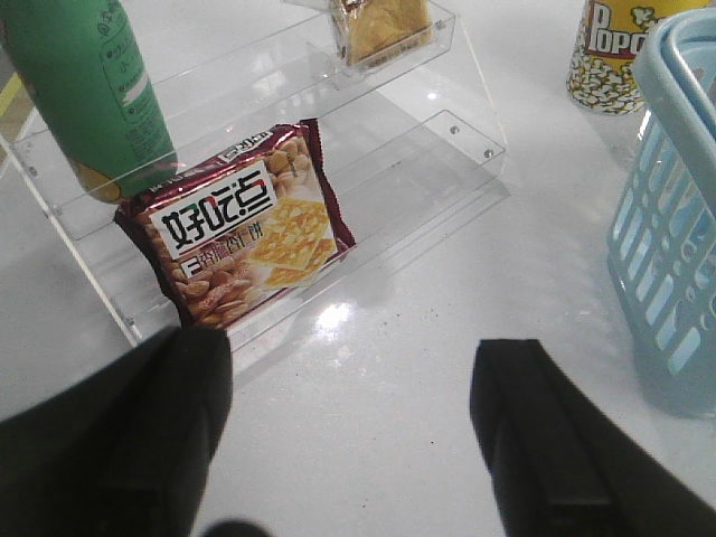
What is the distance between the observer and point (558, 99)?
0.589 metres

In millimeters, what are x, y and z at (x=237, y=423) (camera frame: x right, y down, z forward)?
(-82, 122, 374)

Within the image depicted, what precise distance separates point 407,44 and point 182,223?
9.31 inches

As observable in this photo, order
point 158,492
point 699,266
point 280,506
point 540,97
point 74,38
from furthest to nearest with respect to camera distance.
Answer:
point 540,97, point 280,506, point 699,266, point 74,38, point 158,492

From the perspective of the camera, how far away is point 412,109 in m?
0.584

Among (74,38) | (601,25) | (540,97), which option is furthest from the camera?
(540,97)

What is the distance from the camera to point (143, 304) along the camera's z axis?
0.434 meters

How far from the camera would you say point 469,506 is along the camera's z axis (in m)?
0.340

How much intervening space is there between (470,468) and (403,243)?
0.617ft

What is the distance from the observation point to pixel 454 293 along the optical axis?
0.437 m

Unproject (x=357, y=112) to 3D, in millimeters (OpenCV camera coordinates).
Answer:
(-2, -139, 583)

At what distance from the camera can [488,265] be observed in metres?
0.454

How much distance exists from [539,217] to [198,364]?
0.432 meters

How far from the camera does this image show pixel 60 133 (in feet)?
1.060

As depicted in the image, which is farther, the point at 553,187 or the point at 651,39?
the point at 553,187

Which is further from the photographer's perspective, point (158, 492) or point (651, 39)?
point (651, 39)

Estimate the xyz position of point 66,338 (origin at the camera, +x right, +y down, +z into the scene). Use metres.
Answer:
(-0.221, 0.072, 0.418)

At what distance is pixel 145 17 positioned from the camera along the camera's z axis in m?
0.712

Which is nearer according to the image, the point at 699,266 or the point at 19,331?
the point at 699,266

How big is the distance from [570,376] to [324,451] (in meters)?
0.180

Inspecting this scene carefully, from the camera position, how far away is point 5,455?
0.069 m

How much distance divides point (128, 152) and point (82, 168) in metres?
0.031

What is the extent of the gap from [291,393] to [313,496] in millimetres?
70
